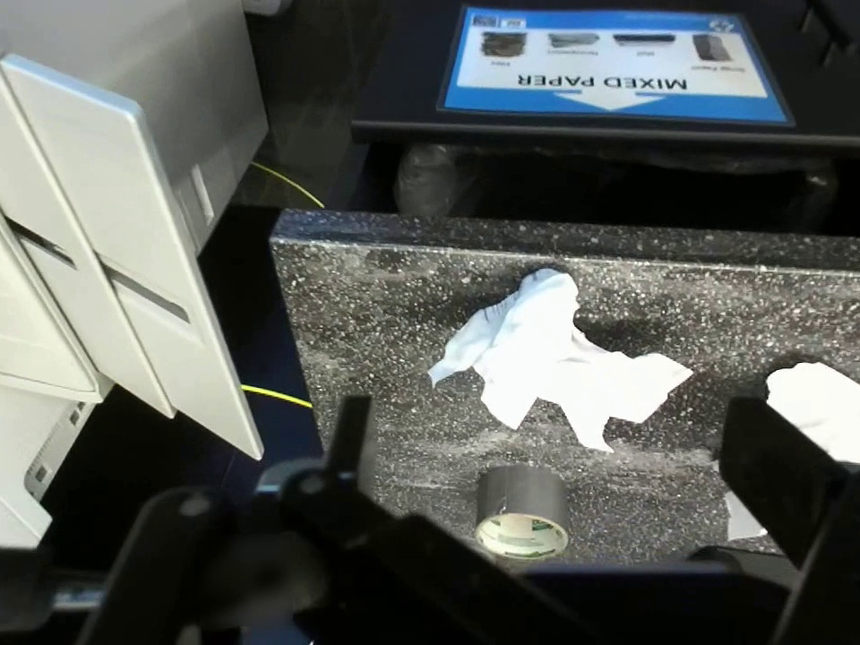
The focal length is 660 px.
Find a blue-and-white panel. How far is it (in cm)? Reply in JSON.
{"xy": [622, 67], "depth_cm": 61.0}
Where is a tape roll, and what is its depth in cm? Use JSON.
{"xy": [522, 511], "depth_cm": 57.9}
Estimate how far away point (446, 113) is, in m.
0.56
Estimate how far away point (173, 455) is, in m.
0.87
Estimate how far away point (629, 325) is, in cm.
43.0
